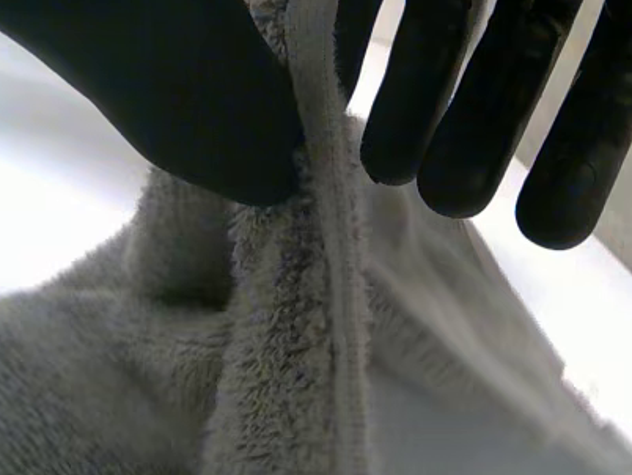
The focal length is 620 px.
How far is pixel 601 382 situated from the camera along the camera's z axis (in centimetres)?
52.8

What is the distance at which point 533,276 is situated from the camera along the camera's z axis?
0.620m

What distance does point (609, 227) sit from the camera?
746 millimetres

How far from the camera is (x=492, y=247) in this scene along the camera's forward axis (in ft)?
2.078

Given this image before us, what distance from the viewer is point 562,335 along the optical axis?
559 mm

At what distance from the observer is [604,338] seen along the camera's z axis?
1.914 feet
